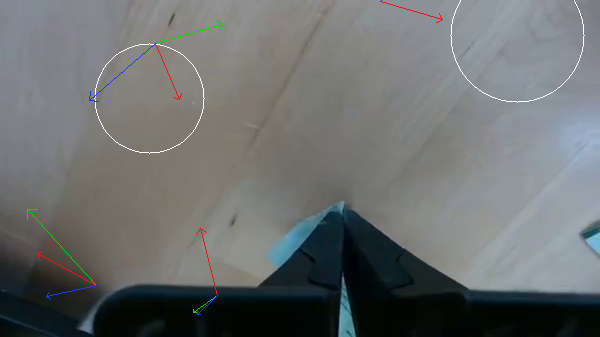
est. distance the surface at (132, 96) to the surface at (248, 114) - 34 mm
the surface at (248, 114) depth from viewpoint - 90 mm
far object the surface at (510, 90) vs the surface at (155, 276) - The surface at (155, 276)
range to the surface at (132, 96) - 88 mm
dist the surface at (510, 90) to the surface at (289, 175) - 71 mm
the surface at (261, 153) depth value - 95 mm
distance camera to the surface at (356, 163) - 97 mm
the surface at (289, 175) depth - 98 mm
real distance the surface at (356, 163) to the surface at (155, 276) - 86 mm
